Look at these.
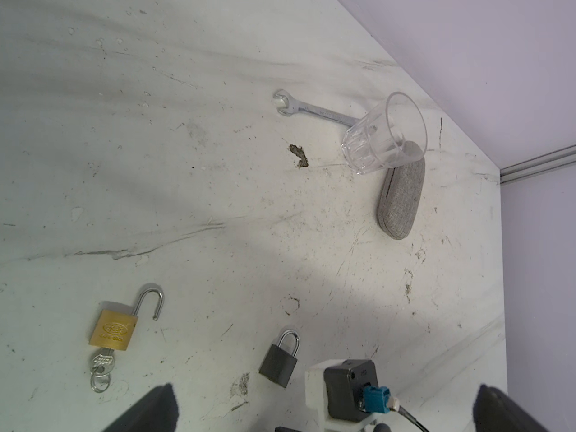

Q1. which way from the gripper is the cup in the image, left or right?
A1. right

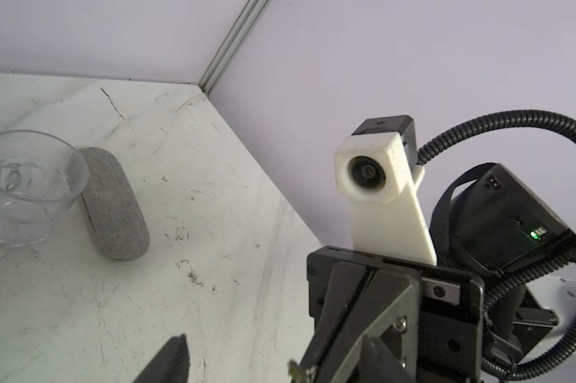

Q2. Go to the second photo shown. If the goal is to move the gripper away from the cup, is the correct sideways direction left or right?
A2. right

